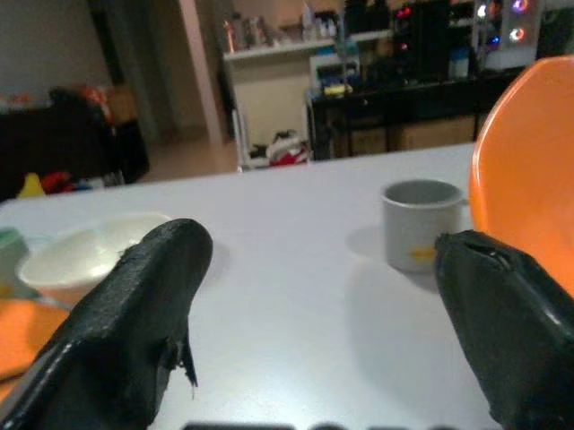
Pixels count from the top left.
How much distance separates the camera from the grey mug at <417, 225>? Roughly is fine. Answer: 34 cm
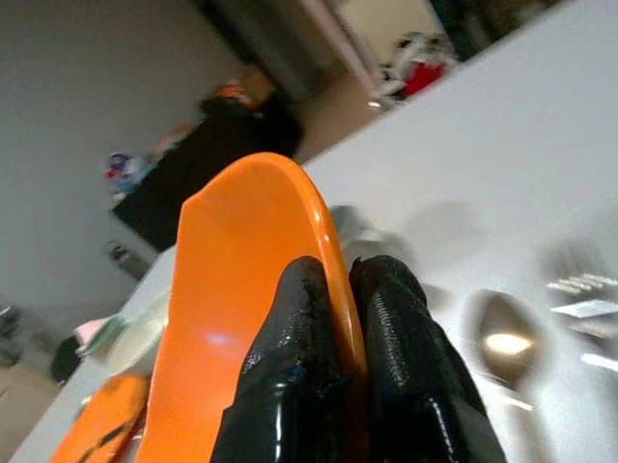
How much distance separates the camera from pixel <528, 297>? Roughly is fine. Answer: 24 cm
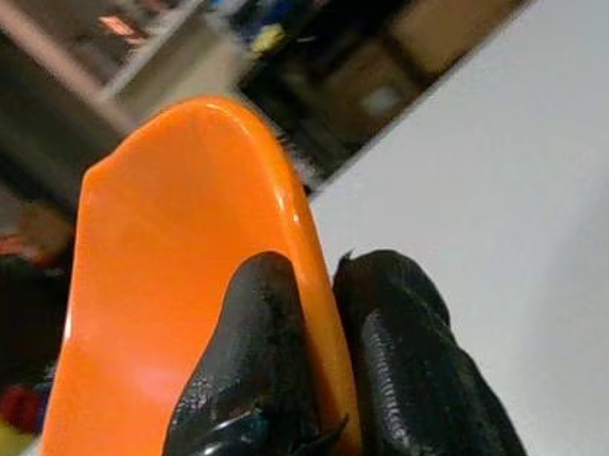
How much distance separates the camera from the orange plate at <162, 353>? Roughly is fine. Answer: 17 cm
